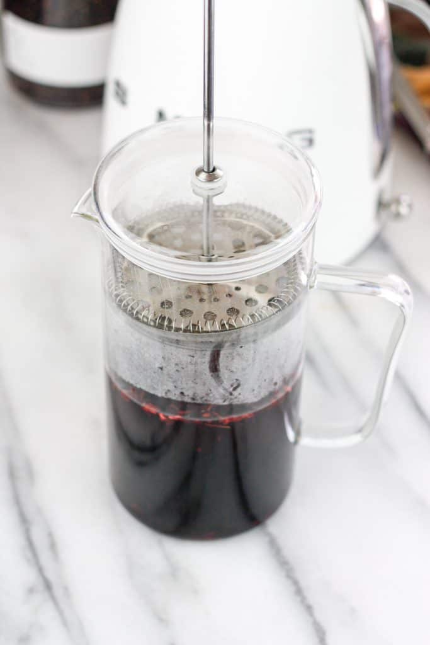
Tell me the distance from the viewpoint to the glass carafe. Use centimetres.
I'd say 62.9 centimeters.
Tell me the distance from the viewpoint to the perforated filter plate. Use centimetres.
I'd say 64.2 centimeters.
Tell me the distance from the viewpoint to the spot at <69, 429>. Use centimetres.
I'd say 77.5 centimeters.
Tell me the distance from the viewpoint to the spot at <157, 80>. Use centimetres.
I'd say 77.7 centimeters.
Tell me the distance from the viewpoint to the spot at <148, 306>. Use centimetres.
I'd say 63.6 centimeters.
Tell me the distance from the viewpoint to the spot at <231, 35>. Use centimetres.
I'd say 74.4 centimeters.
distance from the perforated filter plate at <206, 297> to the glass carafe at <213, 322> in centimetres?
~1.7 centimeters
